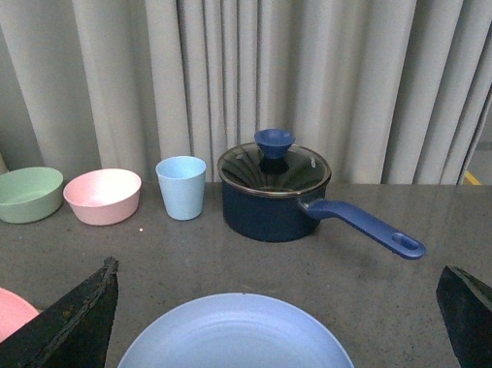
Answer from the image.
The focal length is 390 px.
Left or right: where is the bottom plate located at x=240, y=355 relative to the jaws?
left
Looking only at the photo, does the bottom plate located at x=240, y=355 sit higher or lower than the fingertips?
lower
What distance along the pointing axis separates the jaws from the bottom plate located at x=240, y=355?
18.1 cm
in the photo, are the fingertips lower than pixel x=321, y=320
no
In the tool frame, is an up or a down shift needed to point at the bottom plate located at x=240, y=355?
down
